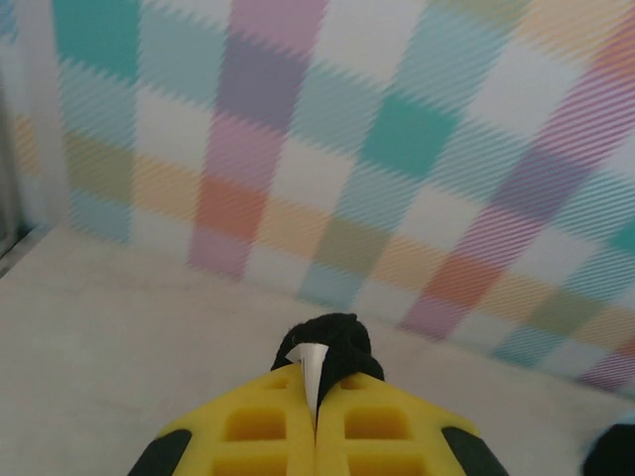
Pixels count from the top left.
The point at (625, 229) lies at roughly 49 centimetres from the camera.
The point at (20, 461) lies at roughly 36 centimetres from the camera.
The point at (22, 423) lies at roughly 38 centimetres from the camera.
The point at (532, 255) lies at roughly 53 centimetres from the camera.
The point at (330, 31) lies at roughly 38 centimetres from the camera.
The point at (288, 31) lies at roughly 38 centimetres from the camera.
